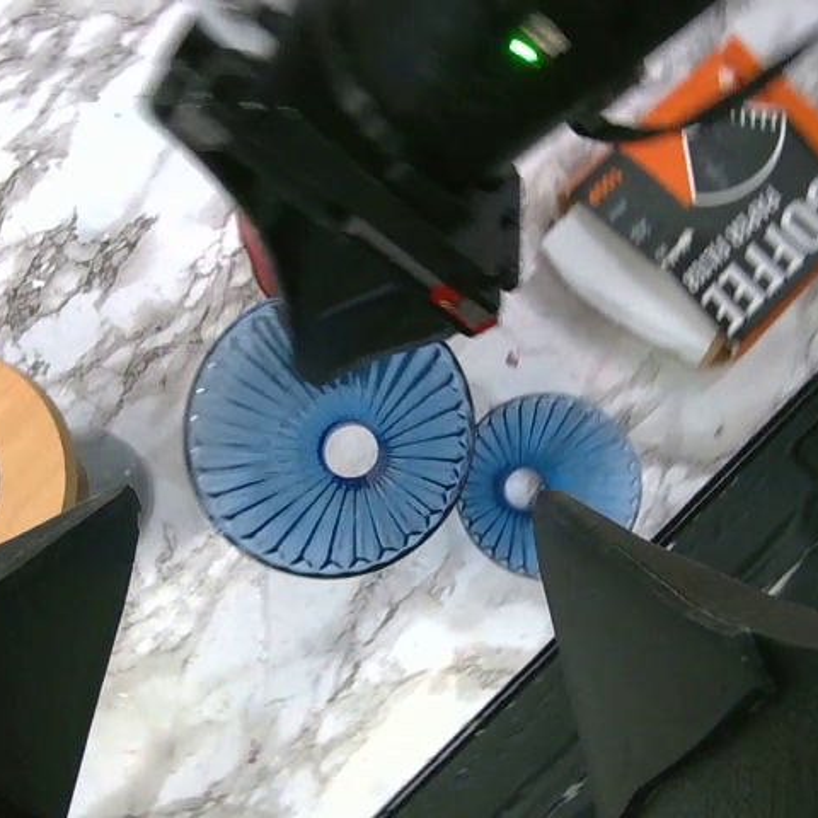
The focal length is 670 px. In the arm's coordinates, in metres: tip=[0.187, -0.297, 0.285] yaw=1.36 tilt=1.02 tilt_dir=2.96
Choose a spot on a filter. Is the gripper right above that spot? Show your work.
Filter: at (539, 442)
Spot straight below the gripper: (360, 506)
Gap right in the picture ≈ 0.094 m
Gap up in the picture ≈ 0.038 m
Picture right, in the arm's axes = (cos(yaw), sin(yaw)) = (cos(1.36), sin(1.36)) = (0.209, 0.978)
Picture up, in the arm's axes = (-sin(yaw), cos(yaw)) = (-0.978, 0.209)
Move = gap right × picture right + gap up × picture up = 0.094 × (0.209, 0.978) + 0.038 × (-0.978, 0.209) = (-0.018, 0.100) m
Target = tip + move = (0.187, -0.297) + (-0.018, 0.100) = (0.169, -0.197) m
Distance to move = √((-0.018)² + 0.100²) = 0.102 m
Lined up (within 0.02 m)? 0.102 ≥ 0.02, so no
